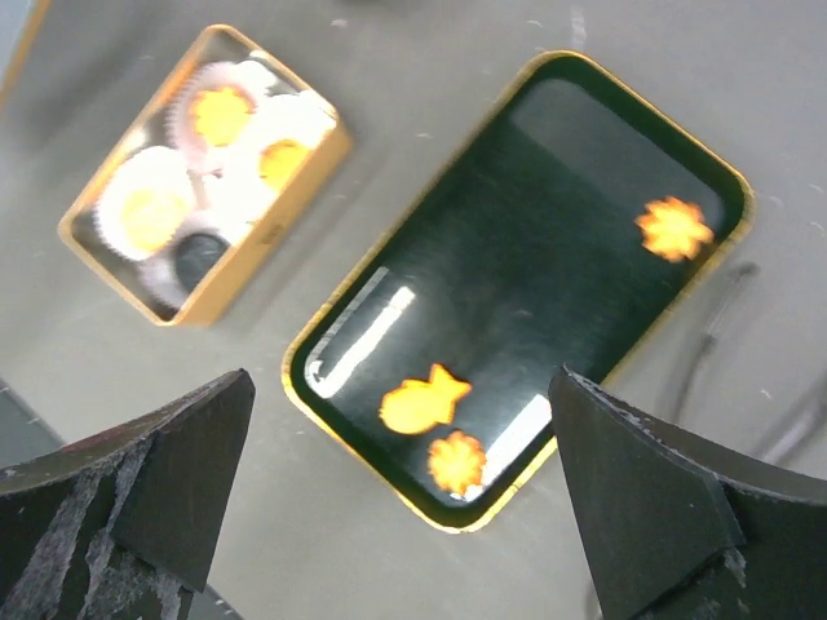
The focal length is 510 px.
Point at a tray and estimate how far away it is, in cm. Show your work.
Pixel: (518, 271)
Opposite edges: (363, 460), (664, 116)
Size in the image = √((664 - 363)² + (460 - 116)²) = 457 px
True size ≈ 31.6 cm
Distance = focal length × true size / size in the image = 510 × 31.6 / 457 = 35.3 cm
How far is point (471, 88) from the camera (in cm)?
37.6
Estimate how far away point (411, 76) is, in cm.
38.1
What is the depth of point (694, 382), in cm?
35.3
